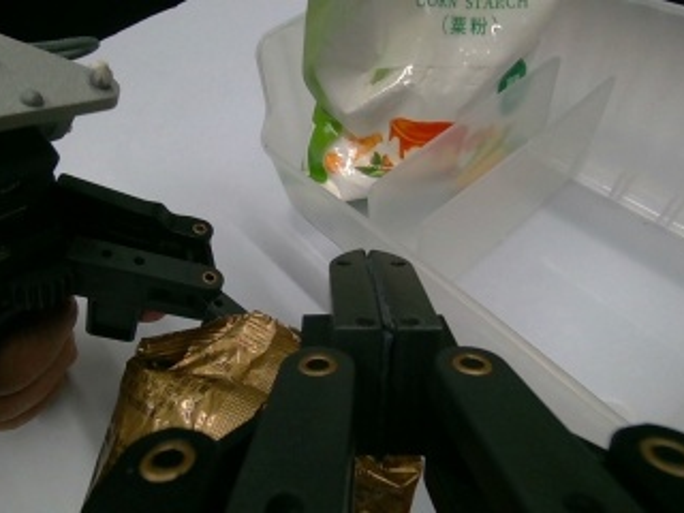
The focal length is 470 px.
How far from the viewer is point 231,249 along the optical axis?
10.20 inches

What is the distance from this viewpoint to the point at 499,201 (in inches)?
8.49

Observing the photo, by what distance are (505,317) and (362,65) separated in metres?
0.131

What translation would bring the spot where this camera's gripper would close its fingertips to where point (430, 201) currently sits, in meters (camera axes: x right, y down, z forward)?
(0.038, -0.033, 0.116)

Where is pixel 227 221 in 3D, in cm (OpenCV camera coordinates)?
(-6.7, -2.1, 27.2)

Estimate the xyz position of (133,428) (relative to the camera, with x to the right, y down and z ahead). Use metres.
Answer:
(-0.044, 0.036, 0.096)

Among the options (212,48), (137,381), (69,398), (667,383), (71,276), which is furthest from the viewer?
(212,48)

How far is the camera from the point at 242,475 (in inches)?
1.96

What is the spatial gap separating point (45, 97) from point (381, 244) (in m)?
0.126

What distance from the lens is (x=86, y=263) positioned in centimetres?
14.0

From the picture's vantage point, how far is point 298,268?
24.6 cm

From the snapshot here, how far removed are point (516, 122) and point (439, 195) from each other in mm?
55

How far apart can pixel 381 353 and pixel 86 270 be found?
4.18 inches

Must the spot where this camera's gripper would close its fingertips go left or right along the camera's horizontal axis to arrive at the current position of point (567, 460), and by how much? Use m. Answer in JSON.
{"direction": "right", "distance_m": 0.020}

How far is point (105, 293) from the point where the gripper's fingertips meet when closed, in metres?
0.087

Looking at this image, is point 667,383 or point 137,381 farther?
point 667,383

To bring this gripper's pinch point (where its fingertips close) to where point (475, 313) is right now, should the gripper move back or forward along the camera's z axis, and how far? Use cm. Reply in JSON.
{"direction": "forward", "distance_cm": 5.0}

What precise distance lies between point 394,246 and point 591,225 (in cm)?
12.2

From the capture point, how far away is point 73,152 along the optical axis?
1.072 ft

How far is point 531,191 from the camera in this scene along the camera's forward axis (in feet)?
0.764

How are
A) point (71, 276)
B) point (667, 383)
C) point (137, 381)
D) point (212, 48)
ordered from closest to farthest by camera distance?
1. point (137, 381)
2. point (71, 276)
3. point (667, 383)
4. point (212, 48)

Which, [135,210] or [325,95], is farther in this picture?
[325,95]

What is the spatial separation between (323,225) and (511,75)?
114 mm

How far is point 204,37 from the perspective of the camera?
41.2 cm

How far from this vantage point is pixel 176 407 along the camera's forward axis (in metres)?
0.095

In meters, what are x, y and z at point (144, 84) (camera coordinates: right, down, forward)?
(-0.162, -0.141, 0.374)

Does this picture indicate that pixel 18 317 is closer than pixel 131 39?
Yes
